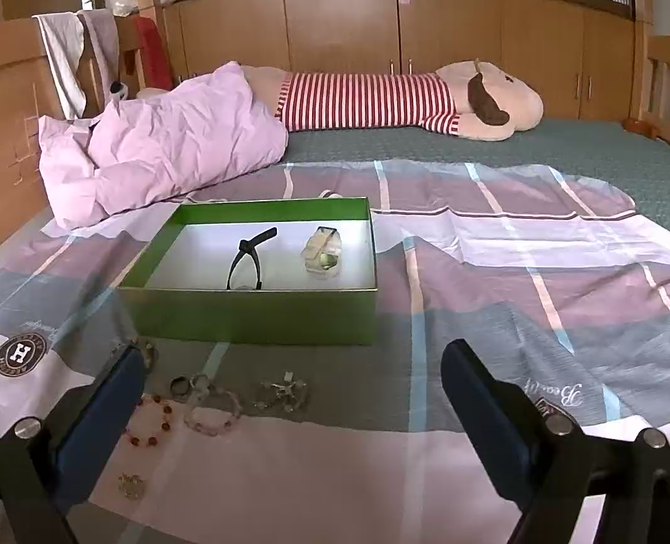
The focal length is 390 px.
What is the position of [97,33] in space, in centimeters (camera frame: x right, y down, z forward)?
(-61.6, -62.3, 73.4)

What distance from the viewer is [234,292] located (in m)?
0.364

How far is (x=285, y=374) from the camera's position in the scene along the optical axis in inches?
14.63

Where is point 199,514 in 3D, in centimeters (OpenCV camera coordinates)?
(-10.0, 19.4, 24.7)

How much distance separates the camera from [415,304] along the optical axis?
1.462 feet

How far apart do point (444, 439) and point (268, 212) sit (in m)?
0.379

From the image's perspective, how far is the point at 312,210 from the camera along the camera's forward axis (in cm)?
53.6

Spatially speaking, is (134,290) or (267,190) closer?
(134,290)

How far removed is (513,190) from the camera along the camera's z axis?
69.3cm

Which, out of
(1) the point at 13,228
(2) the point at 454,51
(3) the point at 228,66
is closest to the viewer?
(1) the point at 13,228

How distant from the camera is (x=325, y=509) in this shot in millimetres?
258

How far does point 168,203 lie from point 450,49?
3.520ft

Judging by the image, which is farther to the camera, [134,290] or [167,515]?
[134,290]

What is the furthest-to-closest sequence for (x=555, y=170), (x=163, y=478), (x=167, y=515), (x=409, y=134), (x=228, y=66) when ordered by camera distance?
(x=409, y=134)
(x=228, y=66)
(x=555, y=170)
(x=163, y=478)
(x=167, y=515)

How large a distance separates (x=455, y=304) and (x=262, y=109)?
63.8 centimetres

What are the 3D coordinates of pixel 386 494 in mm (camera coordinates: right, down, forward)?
(44, 174, 266)

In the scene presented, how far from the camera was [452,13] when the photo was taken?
1.077 metres

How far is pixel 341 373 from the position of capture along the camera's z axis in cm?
37.1

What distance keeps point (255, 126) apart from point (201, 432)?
0.666m

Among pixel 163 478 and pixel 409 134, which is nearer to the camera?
pixel 163 478

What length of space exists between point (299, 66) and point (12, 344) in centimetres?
120.6

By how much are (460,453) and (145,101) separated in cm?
88.8

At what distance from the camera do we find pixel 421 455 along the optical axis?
293mm
